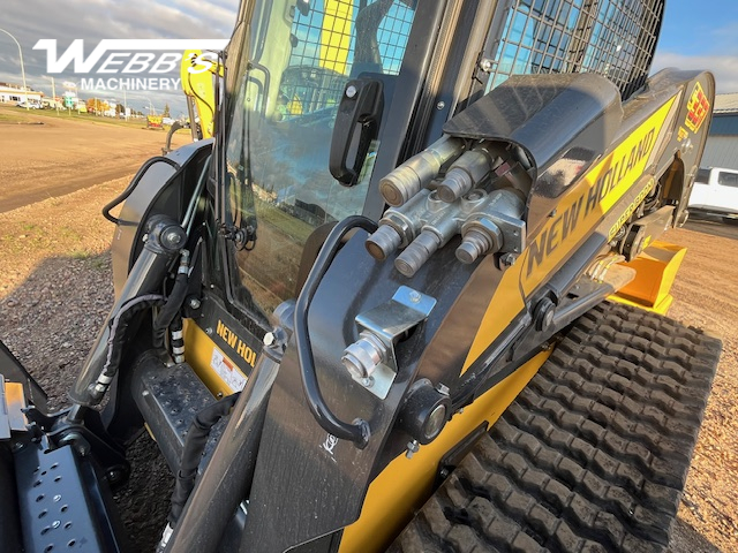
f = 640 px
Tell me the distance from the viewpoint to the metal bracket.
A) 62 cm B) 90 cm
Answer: B)
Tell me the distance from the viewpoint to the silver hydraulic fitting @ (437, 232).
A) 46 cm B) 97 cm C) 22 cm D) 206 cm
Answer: B)
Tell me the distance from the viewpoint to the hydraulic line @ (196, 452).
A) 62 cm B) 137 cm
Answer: B)
